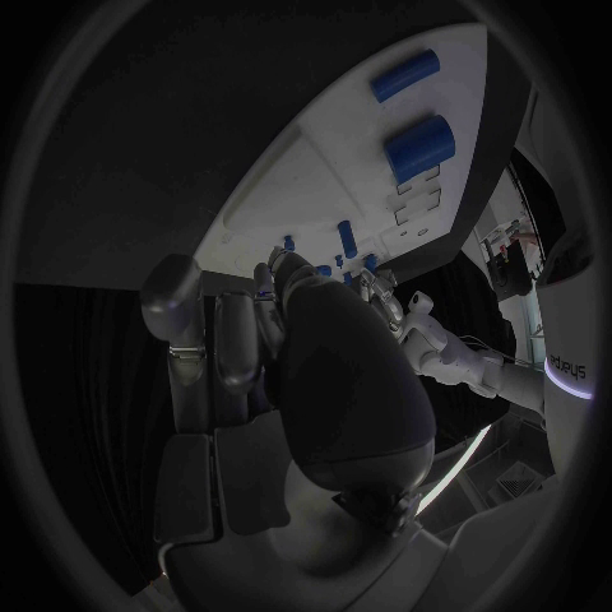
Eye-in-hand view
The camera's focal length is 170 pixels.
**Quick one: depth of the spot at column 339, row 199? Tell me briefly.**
Maybe 6.5 inches.

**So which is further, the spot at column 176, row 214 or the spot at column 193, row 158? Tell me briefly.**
Probably the spot at column 176, row 214.

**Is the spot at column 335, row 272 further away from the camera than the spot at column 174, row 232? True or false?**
true

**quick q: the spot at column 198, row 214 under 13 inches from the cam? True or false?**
true

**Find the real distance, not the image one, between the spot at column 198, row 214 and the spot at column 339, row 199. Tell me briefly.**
~6.1 inches

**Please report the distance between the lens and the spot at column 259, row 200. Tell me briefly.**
5.6 inches, roughly.

